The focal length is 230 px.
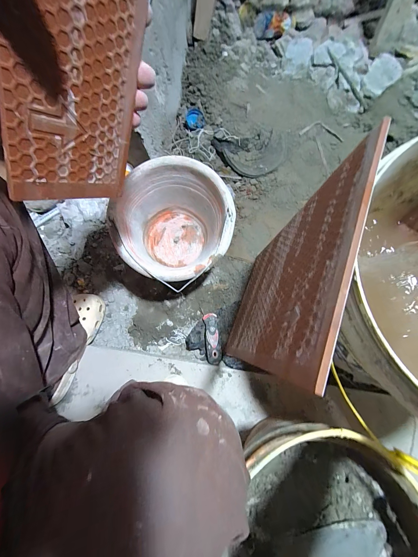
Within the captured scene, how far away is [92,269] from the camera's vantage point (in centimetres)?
62.0

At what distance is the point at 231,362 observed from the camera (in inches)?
20.60

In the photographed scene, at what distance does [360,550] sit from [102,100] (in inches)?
23.52

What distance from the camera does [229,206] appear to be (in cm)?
48.0

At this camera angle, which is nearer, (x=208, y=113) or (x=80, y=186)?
(x=80, y=186)

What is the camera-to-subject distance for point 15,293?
297 mm

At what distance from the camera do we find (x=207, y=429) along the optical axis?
0.17 meters

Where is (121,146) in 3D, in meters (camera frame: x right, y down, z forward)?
(-0.093, -0.140, 0.249)

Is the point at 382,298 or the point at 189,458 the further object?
the point at 382,298

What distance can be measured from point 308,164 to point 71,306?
0.70m

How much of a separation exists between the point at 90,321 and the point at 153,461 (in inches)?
18.49

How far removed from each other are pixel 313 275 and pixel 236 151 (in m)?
0.60

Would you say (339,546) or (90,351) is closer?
(339,546)

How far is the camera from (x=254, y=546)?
1.048 ft

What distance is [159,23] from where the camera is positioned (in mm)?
585

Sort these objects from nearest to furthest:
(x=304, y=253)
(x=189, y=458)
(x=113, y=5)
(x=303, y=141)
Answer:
(x=189, y=458), (x=113, y=5), (x=304, y=253), (x=303, y=141)

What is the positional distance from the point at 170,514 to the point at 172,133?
83.2 centimetres

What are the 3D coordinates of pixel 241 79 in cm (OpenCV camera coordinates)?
(10.8, -65.7, 77.5)

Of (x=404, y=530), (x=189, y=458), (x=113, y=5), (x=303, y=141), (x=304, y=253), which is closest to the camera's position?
(x=189, y=458)

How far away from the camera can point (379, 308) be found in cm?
36.2

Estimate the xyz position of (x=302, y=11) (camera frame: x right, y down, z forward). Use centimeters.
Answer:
(32.6, -93.5, 82.1)

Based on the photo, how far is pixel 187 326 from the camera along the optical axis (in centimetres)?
58.6

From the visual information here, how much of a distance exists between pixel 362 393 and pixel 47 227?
871mm
